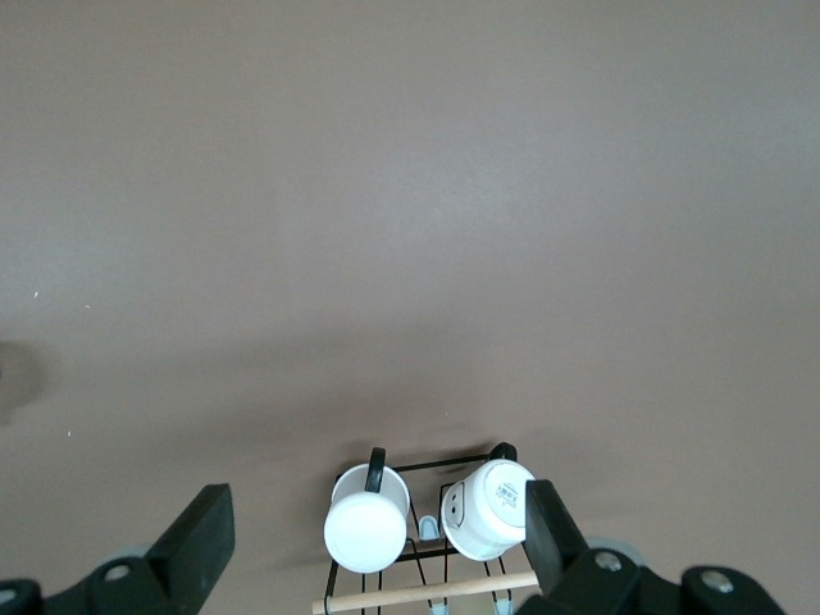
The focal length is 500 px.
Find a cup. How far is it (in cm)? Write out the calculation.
Location: (365, 524)
Edges: (331, 507), (406, 514)
Span in the image = √((406 - 331)² + (514 - 507)²) = 75 px
True span ≈ 8.2 cm
Depth = focal length · true span / span in the image = 500 · 8.2 / 75 = 54.7 cm
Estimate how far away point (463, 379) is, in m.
0.649
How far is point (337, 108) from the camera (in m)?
0.601
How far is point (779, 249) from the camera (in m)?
0.637
